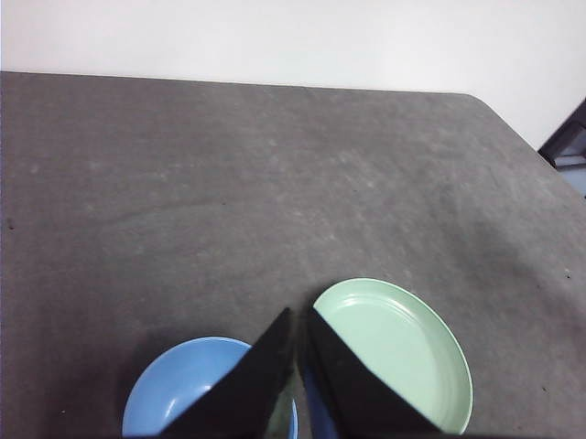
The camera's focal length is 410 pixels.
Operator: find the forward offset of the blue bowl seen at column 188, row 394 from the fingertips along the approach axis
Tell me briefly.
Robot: Close to 7.7 inches.
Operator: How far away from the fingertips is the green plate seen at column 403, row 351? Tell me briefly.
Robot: About 15.9 inches.
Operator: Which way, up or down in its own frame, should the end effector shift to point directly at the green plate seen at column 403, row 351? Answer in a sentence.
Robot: Move the gripper down.
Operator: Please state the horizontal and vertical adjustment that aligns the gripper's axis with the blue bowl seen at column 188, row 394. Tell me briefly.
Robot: 4.1 inches left and 8.4 inches down, roughly.
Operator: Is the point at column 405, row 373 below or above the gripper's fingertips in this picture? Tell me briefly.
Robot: The point at column 405, row 373 appears below the gripper's fingertips in the picture.
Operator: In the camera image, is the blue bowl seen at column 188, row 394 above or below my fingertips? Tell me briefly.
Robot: In the camera image, the blue bowl seen at column 188, row 394 is below the fingertips.
